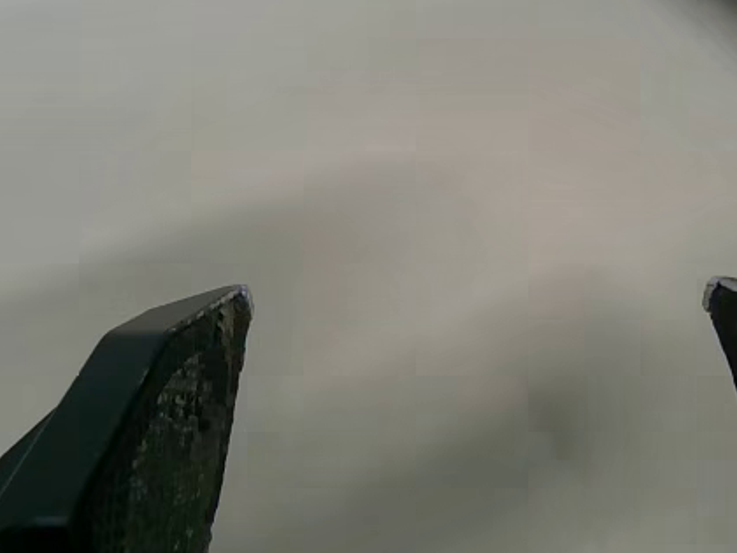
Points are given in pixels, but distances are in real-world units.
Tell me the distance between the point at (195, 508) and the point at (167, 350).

1.9 centimetres

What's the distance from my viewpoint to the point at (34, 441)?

6.4 centimetres

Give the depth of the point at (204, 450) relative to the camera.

8.4 centimetres

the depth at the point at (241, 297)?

10.1 centimetres

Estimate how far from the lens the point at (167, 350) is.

7.4 centimetres

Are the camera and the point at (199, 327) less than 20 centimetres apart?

yes

